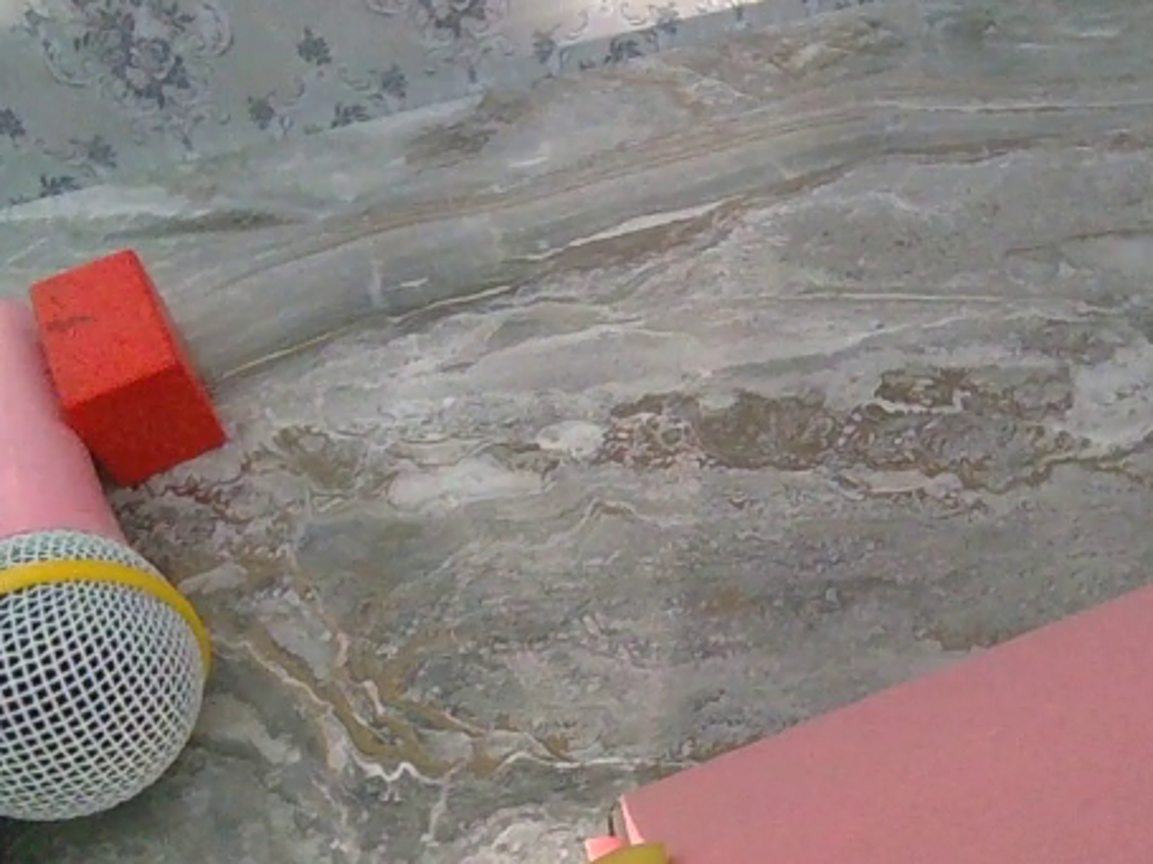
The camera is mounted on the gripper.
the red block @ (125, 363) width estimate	32 mm.
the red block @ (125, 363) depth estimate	246 mm.
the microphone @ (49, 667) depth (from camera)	170 mm.
